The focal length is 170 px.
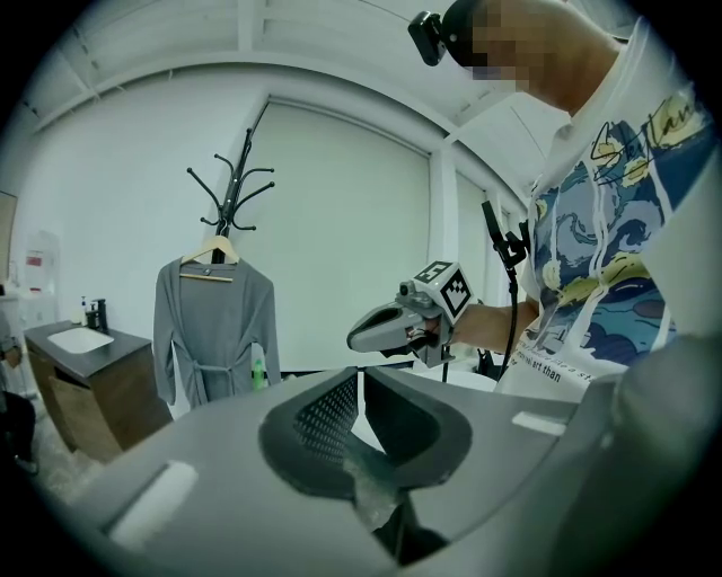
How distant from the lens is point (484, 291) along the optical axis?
70.23 inches

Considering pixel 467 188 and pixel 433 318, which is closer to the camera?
pixel 433 318

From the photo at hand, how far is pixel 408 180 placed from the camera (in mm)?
1314

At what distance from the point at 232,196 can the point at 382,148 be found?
1278 millimetres

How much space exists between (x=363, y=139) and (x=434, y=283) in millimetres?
1521

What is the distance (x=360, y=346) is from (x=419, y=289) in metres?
0.13

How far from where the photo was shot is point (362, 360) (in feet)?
3.70

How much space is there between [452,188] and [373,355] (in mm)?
1638

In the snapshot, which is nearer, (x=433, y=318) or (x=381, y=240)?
(x=433, y=318)

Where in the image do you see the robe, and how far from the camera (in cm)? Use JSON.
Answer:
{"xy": [214, 328], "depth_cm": 47.3}

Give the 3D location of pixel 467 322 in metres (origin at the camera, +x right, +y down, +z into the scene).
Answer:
(0.173, 0.060, 0.249)

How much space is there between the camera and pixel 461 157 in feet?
4.67

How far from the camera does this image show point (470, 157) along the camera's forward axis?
1492mm

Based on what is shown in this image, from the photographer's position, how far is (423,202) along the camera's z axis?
1.37 meters

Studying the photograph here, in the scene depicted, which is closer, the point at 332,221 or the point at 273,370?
the point at 273,370

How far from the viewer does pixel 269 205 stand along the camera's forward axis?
2.939 ft

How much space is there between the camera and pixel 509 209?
6.403ft

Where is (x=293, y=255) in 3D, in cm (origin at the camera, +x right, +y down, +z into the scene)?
(-40.3, -18.6, 96.4)
